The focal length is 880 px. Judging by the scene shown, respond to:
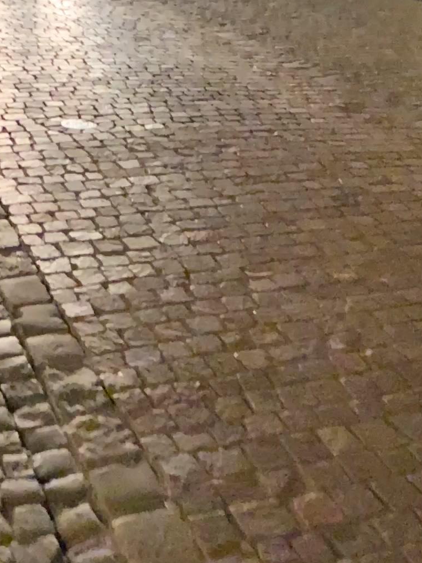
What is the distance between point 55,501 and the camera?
192 centimetres

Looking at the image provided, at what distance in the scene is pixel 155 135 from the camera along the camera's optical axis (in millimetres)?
4452

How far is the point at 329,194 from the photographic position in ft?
12.7

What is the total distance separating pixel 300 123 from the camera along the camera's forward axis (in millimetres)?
4857

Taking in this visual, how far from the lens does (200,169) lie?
159 inches

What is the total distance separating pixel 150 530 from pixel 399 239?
6.30ft

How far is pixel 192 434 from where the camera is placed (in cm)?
218

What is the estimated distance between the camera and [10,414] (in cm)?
219

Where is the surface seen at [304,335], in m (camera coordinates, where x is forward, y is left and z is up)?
(2.68, -0.28, -0.16)

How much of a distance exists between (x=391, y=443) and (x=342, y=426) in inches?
5.1

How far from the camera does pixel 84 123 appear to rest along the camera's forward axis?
4.56 metres

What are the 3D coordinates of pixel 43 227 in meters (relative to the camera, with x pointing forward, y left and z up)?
(3.28, 0.63, 0.21)

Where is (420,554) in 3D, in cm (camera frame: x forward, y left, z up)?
(186, -44, -57)

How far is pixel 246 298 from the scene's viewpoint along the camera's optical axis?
9.42 ft

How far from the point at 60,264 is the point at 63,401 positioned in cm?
83
